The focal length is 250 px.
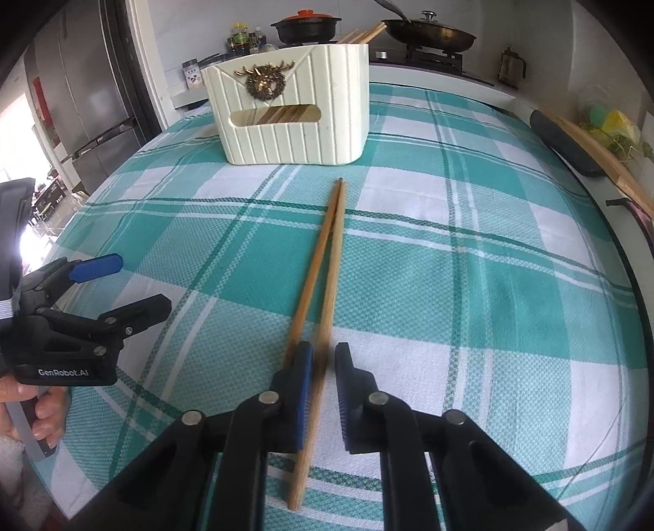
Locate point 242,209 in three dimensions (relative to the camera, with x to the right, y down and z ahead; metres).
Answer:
(-0.069, -0.063, 0.203)

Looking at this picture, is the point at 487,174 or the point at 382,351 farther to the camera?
the point at 487,174

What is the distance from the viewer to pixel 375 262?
0.526 ft

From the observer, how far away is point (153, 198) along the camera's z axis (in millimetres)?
243

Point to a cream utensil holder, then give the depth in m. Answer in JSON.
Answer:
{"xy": [294, 106], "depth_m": 0.191}

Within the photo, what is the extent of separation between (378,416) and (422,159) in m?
0.259

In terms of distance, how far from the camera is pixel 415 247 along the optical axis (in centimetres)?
16.4

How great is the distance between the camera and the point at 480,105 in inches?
15.60

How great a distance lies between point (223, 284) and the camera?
161mm

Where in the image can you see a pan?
[429, 32]

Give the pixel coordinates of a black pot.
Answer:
(307, 27)

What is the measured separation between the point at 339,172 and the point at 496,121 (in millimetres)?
437

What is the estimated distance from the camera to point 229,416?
0.233 ft

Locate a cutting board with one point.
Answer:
(604, 150)

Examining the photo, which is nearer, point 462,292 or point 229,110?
point 462,292

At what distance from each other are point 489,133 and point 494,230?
0.277 metres

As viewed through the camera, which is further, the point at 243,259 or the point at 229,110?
the point at 229,110

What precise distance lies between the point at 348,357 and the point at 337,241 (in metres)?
0.088

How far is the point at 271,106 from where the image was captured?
0.613ft

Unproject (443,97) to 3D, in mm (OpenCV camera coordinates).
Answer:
(277, -422, 407)

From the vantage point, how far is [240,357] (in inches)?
5.13
